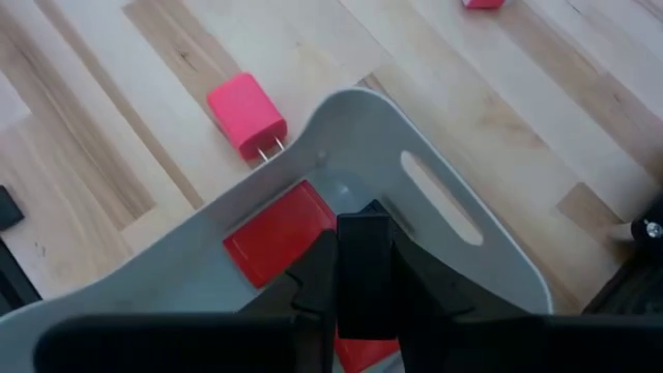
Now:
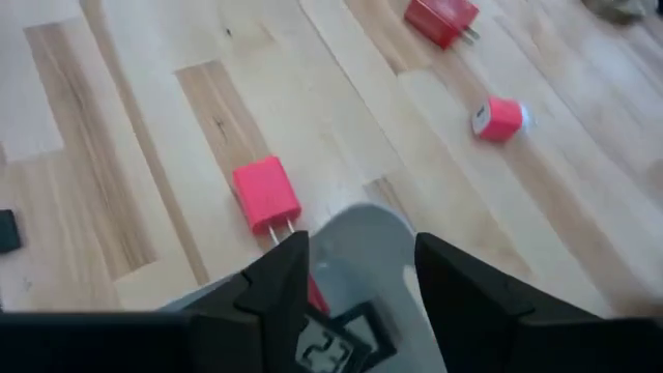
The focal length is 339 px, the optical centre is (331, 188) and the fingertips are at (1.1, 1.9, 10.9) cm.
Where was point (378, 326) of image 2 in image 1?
[390, 223]
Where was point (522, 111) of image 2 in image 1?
out of view
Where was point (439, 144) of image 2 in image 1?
[426, 25]
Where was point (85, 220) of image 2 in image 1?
[76, 180]
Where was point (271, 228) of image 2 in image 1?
[260, 149]
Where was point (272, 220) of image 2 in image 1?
[259, 139]
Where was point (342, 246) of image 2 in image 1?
[334, 148]
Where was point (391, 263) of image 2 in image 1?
[388, 155]
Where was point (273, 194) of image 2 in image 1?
[252, 112]
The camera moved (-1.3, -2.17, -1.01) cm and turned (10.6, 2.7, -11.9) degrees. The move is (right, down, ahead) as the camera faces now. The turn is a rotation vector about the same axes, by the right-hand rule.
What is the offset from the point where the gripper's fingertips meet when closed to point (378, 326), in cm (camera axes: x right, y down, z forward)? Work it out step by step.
In image 1: (390, 223)
Lens distortion: small
Corrected for the turn = (390, 223) rotated by (-10.6, -2.7, 11.9) degrees = (360, 298)
Shift in y = 298 - 326 = -28 px
Pixels from centre = 298 - 188 = 110 px
Depth = (focal length * move down - pixels from centre * move ahead) / shift = (339 * (-2.17) - 110 * (-1.01)) / (-28) = (-735.63 - (-111.1)) / (-28) = -624.53 / (-28) = 22.3 cm
Right of the camera = (x - centre x) * depth / focal length = (378 - 331) * 22.3 / 339 = 3.1 cm
Down from the camera = (y - centre y) * depth / focal length = (326 - 188) * 22.3 / 339 = 9.1 cm
From the fingertips = (right, down, depth) - fingertips = (3.1, 9.1, 22.3) - (1.1, 1.9, 10.9) = (2.0, 7.2, 11.4) cm
Would the fingertips close on that exact spot? no
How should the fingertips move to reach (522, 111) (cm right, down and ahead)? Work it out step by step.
In image 1: out of view, so can't triangulate
Depth by eye: about 28.2 cm
Right of the camera: about 16.1 cm
Down from the camera: about -6.5 cm
From the fingertips = (right, down, depth) - fingertips = (16.1, -6.5, 28.2) - (1.1, 1.9, 10.9) = (15.0, -8.4, 17.3) cm
Would the fingertips close on that exact spot? no
